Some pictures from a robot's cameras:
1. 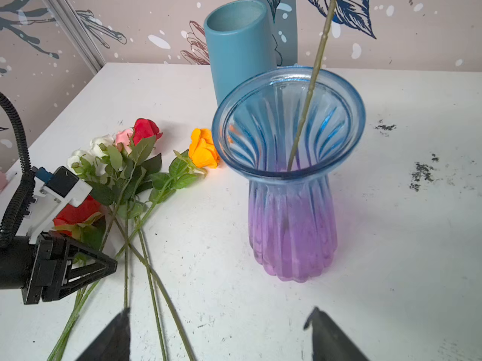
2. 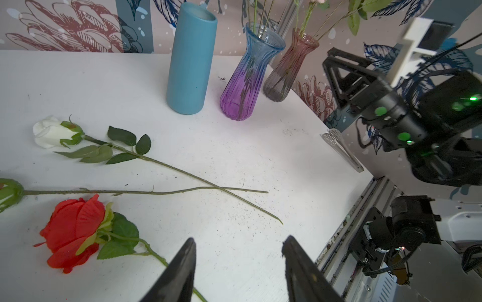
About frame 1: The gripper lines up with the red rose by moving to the left.
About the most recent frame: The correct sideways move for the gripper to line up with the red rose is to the left.
